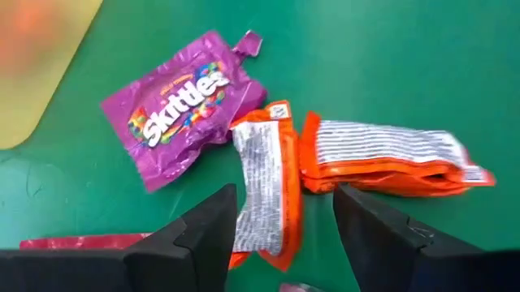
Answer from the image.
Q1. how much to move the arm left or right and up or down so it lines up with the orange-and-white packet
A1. 0.9 cm left, then 0.5 cm down

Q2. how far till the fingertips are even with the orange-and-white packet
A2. 0.8 cm

